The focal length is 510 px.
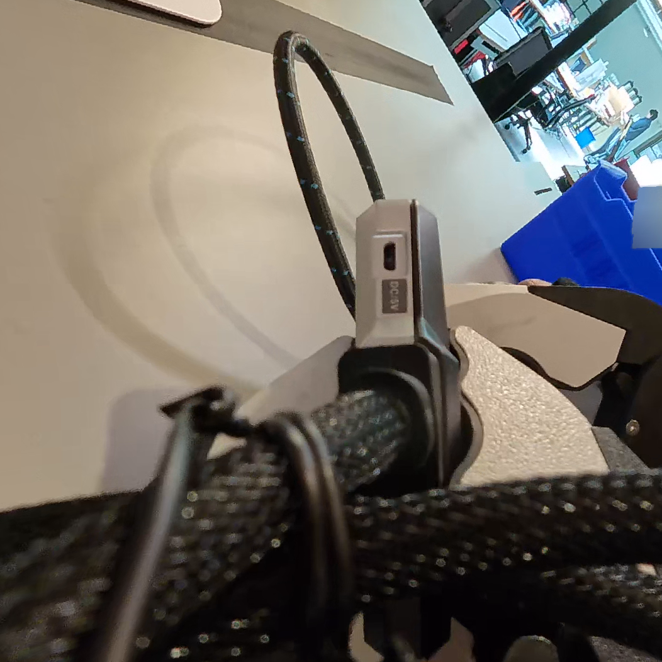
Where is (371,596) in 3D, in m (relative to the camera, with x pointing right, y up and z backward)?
(0.005, -0.032, -0.057)

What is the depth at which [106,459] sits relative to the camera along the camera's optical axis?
0.138m

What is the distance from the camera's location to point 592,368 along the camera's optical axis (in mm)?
172

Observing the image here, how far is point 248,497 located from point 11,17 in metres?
0.205

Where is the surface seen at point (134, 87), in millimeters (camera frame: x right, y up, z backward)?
(-72, 91, -220)

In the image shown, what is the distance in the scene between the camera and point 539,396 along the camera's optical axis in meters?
0.097

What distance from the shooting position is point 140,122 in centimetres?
21.3

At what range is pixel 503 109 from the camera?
4.908 feet

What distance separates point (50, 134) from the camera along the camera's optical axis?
181 mm

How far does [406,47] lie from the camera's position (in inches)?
20.89

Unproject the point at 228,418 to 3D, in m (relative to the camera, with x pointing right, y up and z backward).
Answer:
(-0.016, -0.015, -0.087)

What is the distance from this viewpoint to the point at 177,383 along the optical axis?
0.534ft

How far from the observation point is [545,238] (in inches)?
16.25
